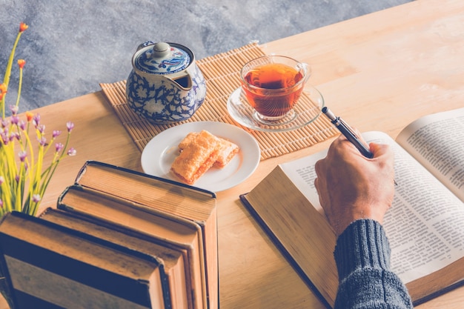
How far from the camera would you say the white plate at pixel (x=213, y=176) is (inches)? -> Roughly 44.1 in from the viewpoint.
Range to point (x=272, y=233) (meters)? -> 1.045 m, roughly.
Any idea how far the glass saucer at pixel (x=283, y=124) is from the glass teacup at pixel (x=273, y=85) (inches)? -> The distance is about 2.4 in.
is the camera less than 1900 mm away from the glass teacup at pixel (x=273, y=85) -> Yes
